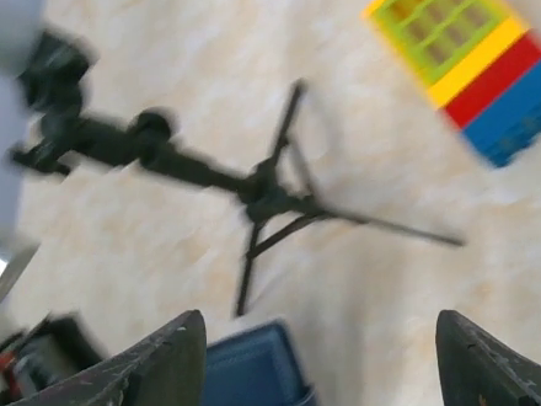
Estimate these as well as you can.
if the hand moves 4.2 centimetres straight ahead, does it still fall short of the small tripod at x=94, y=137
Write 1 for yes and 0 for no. 1
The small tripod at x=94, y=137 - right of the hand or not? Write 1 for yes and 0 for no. 0
